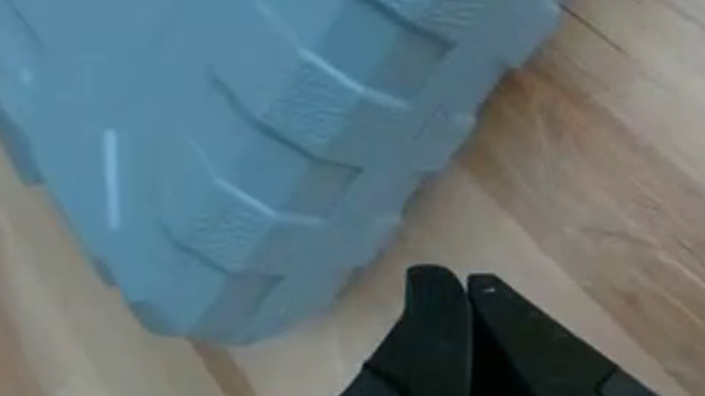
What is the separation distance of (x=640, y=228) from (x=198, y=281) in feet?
0.260

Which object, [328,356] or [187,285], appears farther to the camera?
[328,356]

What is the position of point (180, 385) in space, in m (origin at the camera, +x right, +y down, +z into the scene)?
(-0.045, 0.050, 0.202)

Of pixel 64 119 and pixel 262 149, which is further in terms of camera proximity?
pixel 64 119

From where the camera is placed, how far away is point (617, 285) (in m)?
0.134

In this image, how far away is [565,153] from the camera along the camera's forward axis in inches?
5.54

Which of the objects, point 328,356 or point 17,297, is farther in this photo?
point 17,297

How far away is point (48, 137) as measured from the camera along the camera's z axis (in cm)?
14.8

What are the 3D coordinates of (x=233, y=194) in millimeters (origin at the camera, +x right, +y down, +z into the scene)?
(-19, -1, 122)

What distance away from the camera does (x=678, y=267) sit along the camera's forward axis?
0.418ft

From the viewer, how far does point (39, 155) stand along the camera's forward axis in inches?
5.93

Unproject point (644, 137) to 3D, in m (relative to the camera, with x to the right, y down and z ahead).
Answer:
(0.053, -0.011, 0.132)

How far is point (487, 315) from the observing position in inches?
3.45

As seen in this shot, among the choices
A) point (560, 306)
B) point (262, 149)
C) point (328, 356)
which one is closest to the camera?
point (262, 149)

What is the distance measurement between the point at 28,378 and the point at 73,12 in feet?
0.478

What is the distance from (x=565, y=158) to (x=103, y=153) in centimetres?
8.6

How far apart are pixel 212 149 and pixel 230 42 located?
0.057 feet

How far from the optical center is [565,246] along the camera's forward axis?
0.460ft

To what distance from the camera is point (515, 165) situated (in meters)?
0.147

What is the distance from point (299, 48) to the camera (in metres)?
0.110

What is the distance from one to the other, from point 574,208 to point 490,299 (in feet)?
0.175

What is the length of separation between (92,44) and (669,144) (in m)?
0.107

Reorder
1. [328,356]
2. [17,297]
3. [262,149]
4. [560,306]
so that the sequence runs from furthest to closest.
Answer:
1. [17,297]
2. [328,356]
3. [560,306]
4. [262,149]
